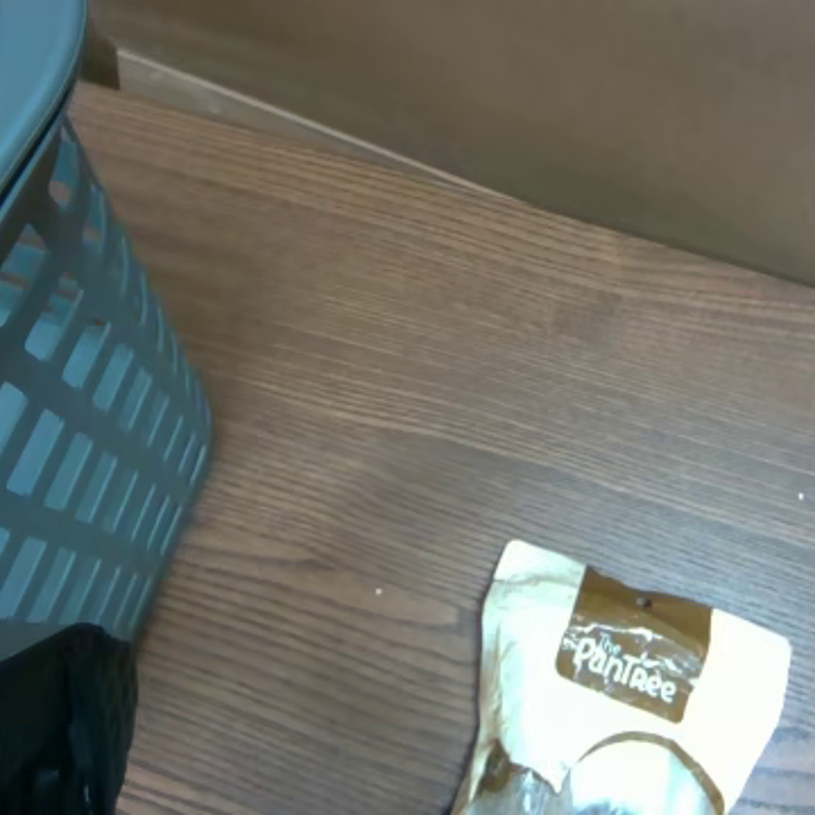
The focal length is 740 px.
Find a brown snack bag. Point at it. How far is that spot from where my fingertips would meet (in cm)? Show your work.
Where the fingertips would meet: pixel (471, 669), depth ≈ 9.5 cm
Brown snack bag: pixel (635, 680), depth ≈ 35.7 cm
Ahead = object depth - fingertip depth = 35.7 - 9.5 = 26.2 cm
Right of the fingertips ≈ 7.7 cm
Down from the fingertips ≈ 9.8 cm
Distance = √(ahead² + right² + down²) = √(26.2² + 7.7² + 9.8²) = 29.0 cm
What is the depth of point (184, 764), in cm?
36.1
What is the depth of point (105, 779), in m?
0.094
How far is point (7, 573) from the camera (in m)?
0.223
